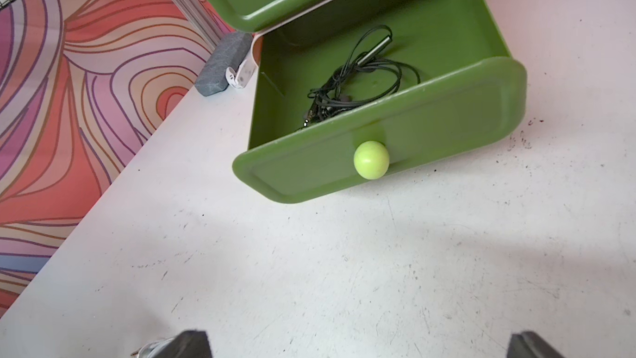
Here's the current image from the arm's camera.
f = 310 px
If a robot used the grey block near (232,50)'s position as its estimate of where the drawer knob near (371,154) is, which way would that estimate be off in the image, right or left?
left

After a horizontal flip of the image, would the drawer knob sit on the right side of the grey block near (232,50)?
no

Comparing closeness to the camera, which of these claims is accurate: the grey block near (232,50) is nearer or the drawer knob is nearer?
the drawer knob is nearer

In a top-to-bottom list of what's in the photo, would the grey block near (232,50) be placed ahead of the drawer knob?
yes

